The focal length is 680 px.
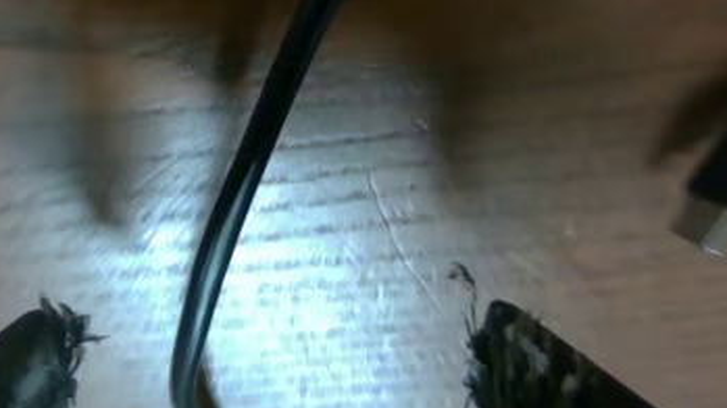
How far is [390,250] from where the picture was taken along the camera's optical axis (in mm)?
121

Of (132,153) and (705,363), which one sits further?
(705,363)

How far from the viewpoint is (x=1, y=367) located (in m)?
0.075

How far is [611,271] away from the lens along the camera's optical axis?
128 mm

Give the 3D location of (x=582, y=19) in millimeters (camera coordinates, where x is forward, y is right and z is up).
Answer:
(106, 32, 28)

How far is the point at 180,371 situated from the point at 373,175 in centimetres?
5.3

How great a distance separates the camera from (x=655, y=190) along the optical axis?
122mm

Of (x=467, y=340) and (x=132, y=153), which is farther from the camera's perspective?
(x=467, y=340)

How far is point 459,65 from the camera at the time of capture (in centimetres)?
10.7

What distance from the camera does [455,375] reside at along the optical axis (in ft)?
0.445

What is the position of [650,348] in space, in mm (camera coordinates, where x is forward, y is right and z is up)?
(138, 52, -26)

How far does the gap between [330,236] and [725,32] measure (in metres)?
0.069

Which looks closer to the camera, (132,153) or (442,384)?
(132,153)

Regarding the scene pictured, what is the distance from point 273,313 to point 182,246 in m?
0.021

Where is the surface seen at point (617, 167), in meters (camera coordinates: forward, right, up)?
(0.119, 0.041, 0.006)

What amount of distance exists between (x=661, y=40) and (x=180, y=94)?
7.5 cm

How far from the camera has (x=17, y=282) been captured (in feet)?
0.377

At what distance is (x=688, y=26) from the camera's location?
4.29 inches

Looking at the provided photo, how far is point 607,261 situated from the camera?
12.7 centimetres
